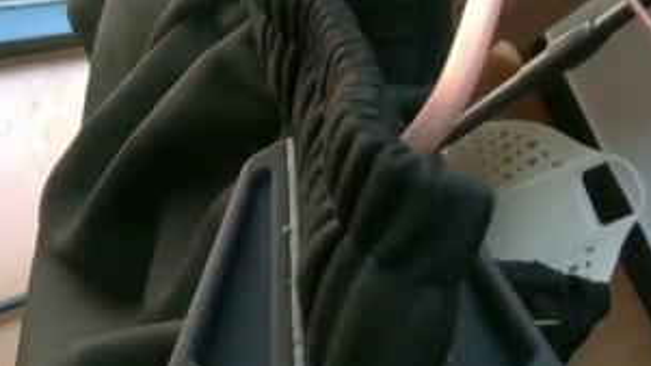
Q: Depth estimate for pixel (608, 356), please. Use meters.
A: 1.67 metres
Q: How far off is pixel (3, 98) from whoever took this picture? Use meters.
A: 1.28 metres
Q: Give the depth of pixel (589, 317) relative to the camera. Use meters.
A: 1.26 metres
